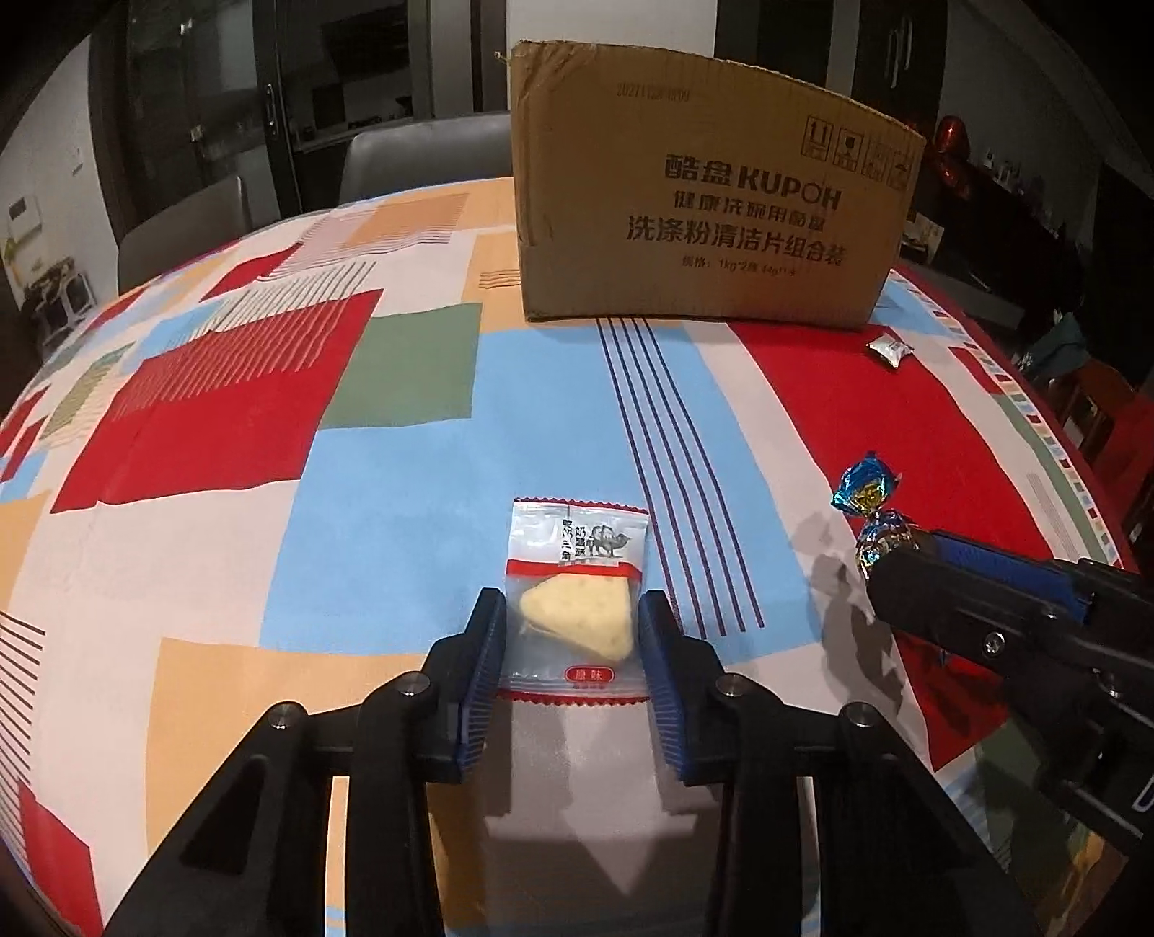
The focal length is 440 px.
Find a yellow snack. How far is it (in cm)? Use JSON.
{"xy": [578, 610], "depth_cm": 11.9}
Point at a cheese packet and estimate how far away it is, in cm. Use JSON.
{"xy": [575, 554], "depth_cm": 13.0}
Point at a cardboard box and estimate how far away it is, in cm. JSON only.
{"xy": [679, 184], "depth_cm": 16.9}
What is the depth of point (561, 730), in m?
0.106
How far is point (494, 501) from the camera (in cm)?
15.4
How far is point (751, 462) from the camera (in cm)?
16.8
